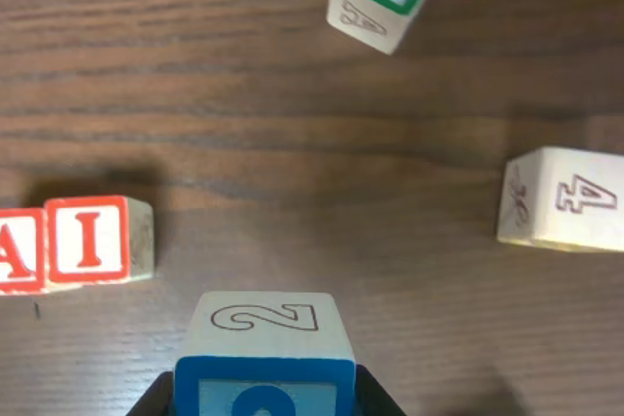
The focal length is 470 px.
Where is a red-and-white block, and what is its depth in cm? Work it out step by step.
Pixel: (69, 244)
Edge pixels: (54, 199), (64, 289)
Apparent span = sqrt((64 - 54)**2 + (289 - 199)**2) = 91 px
Real span ~ 3.2 cm
Depth = focal length * real span / apparent span = 470 * 3.2 / 91 = 16.5 cm
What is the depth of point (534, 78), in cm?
18.2
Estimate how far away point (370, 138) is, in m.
0.186
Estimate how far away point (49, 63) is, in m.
0.198
